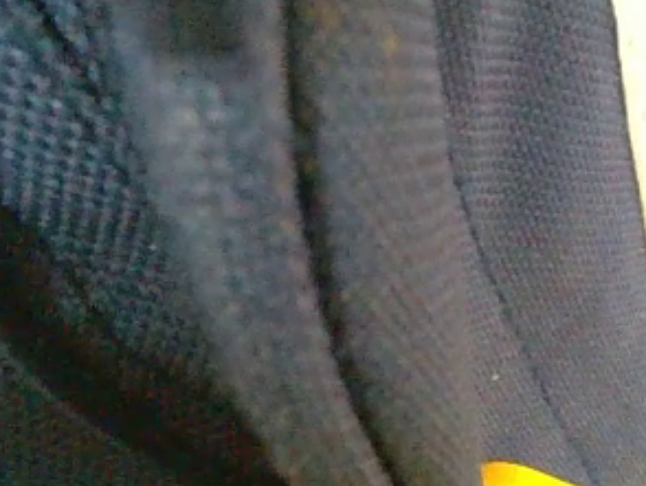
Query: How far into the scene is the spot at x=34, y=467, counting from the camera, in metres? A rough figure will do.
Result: Around 0.07 m
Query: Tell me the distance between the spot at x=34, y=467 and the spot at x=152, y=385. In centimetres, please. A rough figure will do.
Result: Around 1 cm
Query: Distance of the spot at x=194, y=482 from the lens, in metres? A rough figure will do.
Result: Around 0.08 m
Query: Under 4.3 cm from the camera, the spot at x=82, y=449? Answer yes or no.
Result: No
